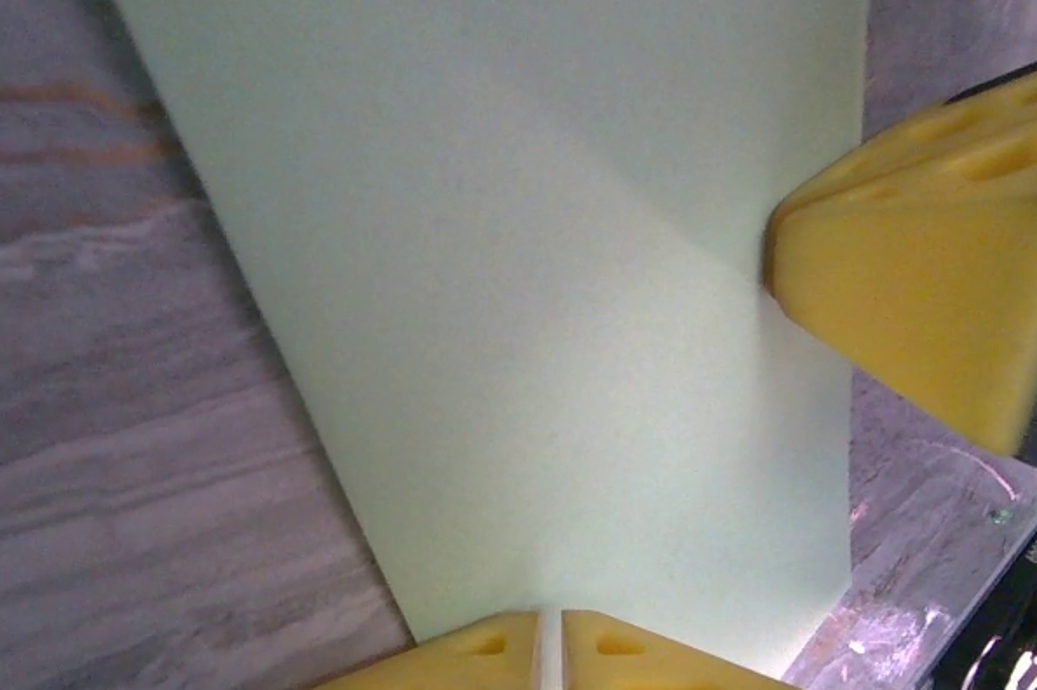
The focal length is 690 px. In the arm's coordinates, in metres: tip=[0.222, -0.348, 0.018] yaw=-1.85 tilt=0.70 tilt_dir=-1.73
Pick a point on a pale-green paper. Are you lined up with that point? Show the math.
Pale-green paper: pixel (530, 286)
Where the gripper would land, going straight down: (526, 630)
Error right in the image ≈ 0.000 m
Error up in the image ≈ 0.049 m
Image right, in the arm's axes = (cos(yaw), sin(yaw)) = (cos(-1.85), sin(-1.85)) = (-0.276, -0.961)
Image up, in the arm's axes = (-sin(yaw), cos(yaw)) = (0.961, -0.276)
Move = error right × image right + error up × image up = 0.000 × (-0.276, -0.961) + 0.049 × (0.961, -0.276) = (0.047, -0.014) m
Goal = tip + move = (0.222, -0.348) + (0.047, -0.014) = (0.269, -0.362) m
Distance to move = √(0.047² + (-0.014)²) = 0.049 m
Lined up (within 0.02 m)? 0.049 ≥ 0.02, so no
